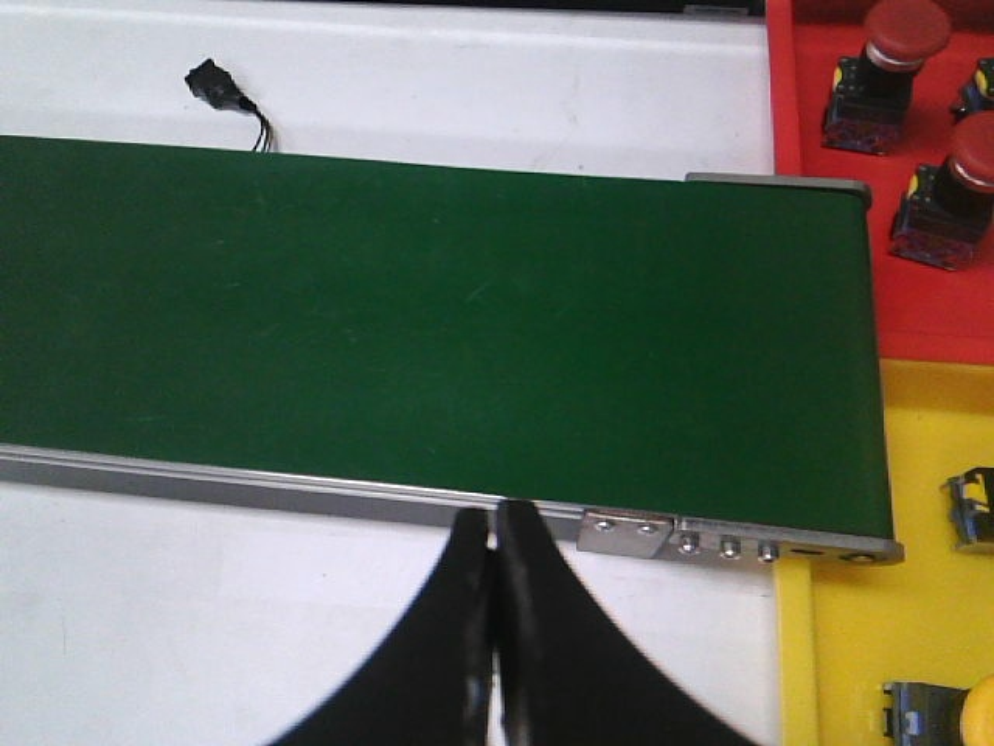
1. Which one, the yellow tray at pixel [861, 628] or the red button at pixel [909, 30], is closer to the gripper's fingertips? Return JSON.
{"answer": "yellow tray"}
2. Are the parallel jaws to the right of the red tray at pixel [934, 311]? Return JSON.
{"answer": false}
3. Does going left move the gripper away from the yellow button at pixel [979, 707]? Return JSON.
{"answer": true}
